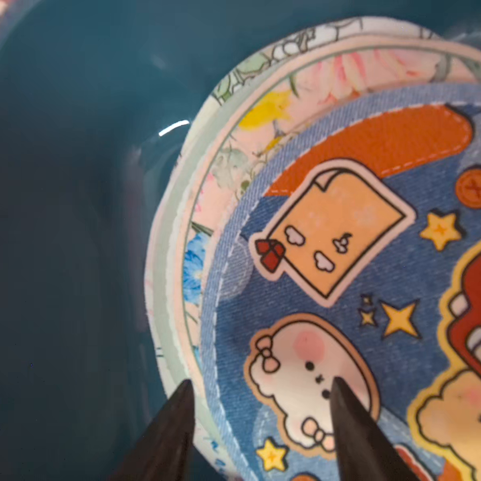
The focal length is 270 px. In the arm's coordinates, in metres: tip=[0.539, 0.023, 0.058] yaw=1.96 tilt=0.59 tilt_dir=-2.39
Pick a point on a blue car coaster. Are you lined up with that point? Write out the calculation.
Blue car coaster: pixel (433, 270)
Going straight down, the gripper lands at: (271, 384)
Gap right in the image: about 0.058 m
Gap up in the image: about 0.040 m
Image right, in the arm's axes = (cos(yaw), sin(yaw)) = (cos(1.96), sin(1.96)) = (-0.379, 0.925)
Image up, in the arm's axes = (-sin(yaw), cos(yaw)) = (-0.925, -0.379)
Move = gap right * image right + gap up * image up = 0.058 * (-0.379, 0.925) + 0.040 * (-0.925, -0.379) = (-0.059, 0.038) m
New position = tip + move = (0.539, 0.023) + (-0.059, 0.038) = (0.480, 0.061) m
Length of the move = sqrt((-0.059)^2 + 0.038^2) = 0.070 m
Lined up (within 0.02 m)? 0.070 >= 0.02, so no
